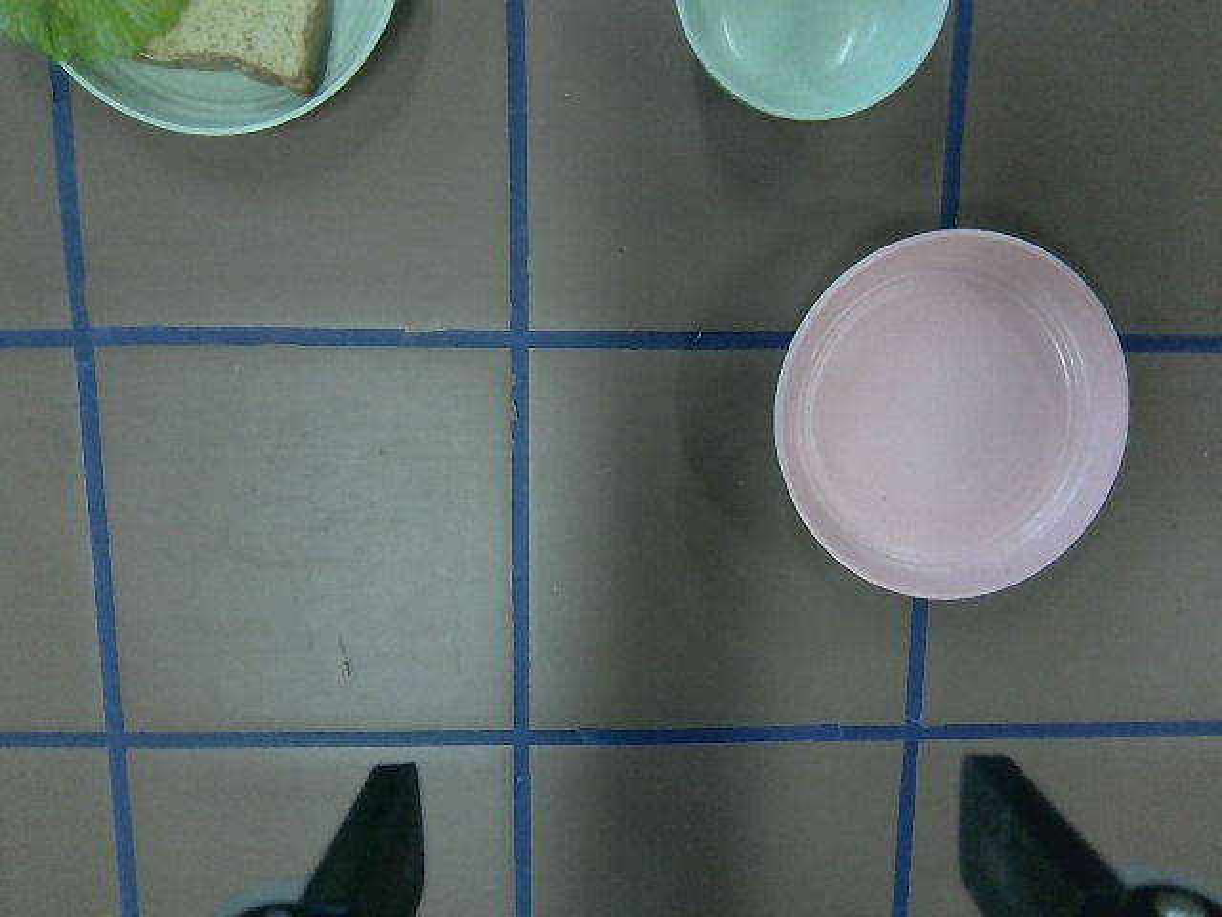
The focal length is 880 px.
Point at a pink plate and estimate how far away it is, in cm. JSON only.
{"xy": [951, 392], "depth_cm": 51.0}
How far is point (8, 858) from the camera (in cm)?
53.7
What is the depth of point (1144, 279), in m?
0.510
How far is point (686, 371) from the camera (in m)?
0.507
